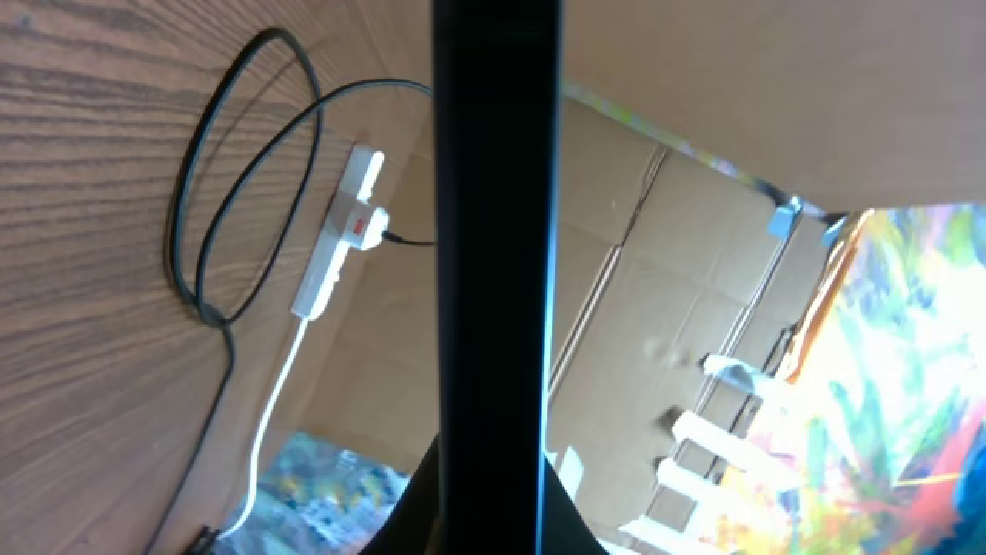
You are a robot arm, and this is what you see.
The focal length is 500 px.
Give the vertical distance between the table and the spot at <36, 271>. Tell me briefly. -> It's 0.0 in up.
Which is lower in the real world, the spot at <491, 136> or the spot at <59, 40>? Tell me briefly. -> The spot at <59, 40> is lower.
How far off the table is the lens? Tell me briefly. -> It's 5.4 in up.
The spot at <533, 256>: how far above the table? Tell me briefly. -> It's 5.7 in up.
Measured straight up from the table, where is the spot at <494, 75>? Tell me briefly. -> It's 5.3 in up.
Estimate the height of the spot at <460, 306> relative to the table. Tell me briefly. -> It's 5.6 in up.
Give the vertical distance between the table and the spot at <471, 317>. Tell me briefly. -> Its height is 5.6 in.
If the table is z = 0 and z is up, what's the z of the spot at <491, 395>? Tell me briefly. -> It's 5.8 in up.
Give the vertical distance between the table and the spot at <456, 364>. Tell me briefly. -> Its height is 5.6 in.
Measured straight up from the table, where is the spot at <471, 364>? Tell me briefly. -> It's 5.7 in up.
